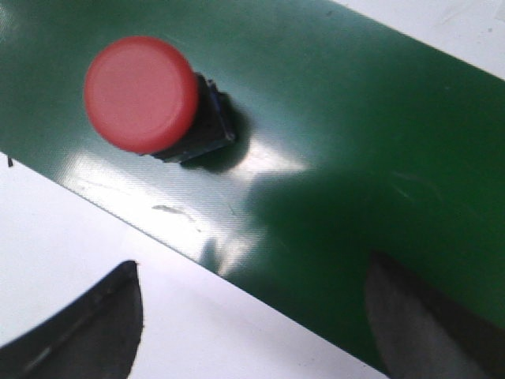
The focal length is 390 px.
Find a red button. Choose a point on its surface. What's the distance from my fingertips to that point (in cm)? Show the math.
Where the fingertips would meet: at (257, 286), depth ≈ 11.7 cm
Red button: at (140, 90), depth ≈ 12.4 cm
Ahead = object depth - fingertip depth = 12.4 - 11.7 = 0.7 cm
Right of the fingertips ≈ -3.7 cm
Down from the fingertips ≈ -6.1 cm
Distance = sqrt(ahead^2 + right^2 + down^2) = sqrt(0.7^2 + (-3.7)^2 + (-6.1)^2) = 7.2 cm
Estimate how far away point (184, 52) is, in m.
0.194
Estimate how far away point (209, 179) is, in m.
0.195
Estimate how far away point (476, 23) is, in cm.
23.7
